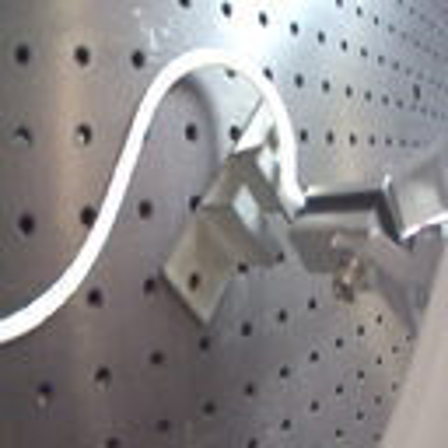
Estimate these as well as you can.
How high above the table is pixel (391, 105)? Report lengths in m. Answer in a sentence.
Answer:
It's 0.00 meters up.
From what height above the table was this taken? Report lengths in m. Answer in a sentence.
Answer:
The camera is at 0.14 meters.
